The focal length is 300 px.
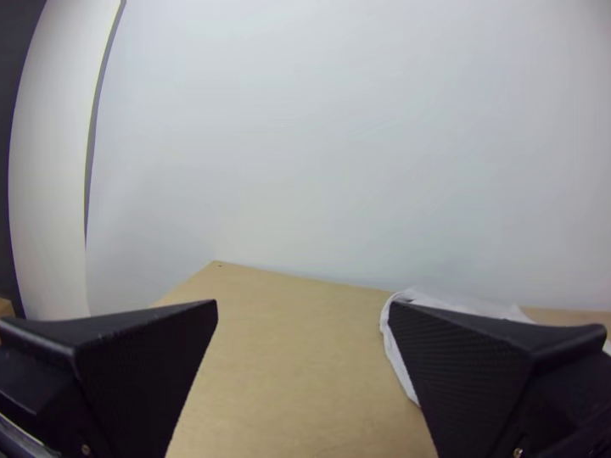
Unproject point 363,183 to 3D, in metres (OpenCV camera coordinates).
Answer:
(0.110, -0.086, 0.544)

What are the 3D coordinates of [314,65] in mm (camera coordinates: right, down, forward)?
(18, -319, 510)

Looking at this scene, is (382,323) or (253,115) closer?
(382,323)

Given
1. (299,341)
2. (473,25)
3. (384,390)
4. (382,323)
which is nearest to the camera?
(384,390)

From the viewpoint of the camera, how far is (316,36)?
49.7cm

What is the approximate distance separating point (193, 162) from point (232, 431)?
20.12 inches

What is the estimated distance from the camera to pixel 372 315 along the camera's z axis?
1.445 feet

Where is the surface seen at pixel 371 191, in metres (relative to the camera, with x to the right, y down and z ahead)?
(0.124, -0.072, 0.545)

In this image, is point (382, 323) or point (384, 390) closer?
point (384, 390)

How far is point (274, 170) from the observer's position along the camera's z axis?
1.819ft

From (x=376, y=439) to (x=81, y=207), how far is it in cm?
82.2

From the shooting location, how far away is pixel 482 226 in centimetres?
53.6

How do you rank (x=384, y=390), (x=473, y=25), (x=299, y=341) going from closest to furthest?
1. (x=384, y=390)
2. (x=299, y=341)
3. (x=473, y=25)

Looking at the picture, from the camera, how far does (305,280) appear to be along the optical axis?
21.96 inches

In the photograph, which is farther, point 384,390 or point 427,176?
point 427,176

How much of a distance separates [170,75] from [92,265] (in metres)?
0.53

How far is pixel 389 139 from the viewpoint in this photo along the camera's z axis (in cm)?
52.4

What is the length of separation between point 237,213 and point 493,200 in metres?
0.53

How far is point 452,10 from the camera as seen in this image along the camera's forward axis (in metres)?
0.45

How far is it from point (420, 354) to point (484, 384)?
32mm

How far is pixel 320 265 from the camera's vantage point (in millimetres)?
579

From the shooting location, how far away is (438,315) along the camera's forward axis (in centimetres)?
7.6

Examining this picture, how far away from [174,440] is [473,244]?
1.984 feet
